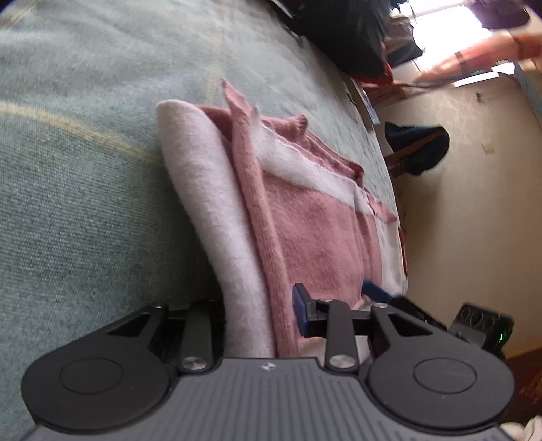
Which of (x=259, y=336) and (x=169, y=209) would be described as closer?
(x=259, y=336)

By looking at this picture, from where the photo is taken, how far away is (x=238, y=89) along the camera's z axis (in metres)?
0.20

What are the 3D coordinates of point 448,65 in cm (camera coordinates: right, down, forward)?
(150.0, -135.9, 135.9)

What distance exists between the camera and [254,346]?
0.09m

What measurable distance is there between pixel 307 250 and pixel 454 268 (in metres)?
1.81

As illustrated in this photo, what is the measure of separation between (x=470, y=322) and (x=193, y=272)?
32.6 centimetres

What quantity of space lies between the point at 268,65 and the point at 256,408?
331 mm

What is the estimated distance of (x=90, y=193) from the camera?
0.287 ft

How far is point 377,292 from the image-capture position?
285 mm

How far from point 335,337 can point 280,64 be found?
350 millimetres

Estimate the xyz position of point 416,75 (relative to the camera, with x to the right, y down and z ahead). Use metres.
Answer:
(1.336, -1.379, 1.669)

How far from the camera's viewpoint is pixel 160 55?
0.440ft

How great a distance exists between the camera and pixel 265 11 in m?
0.35

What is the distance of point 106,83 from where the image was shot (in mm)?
99

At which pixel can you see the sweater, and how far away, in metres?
(257, 217), 0.114 metres

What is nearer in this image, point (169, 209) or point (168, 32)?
point (169, 209)

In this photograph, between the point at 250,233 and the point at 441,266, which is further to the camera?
the point at 441,266

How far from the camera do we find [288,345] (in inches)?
3.85
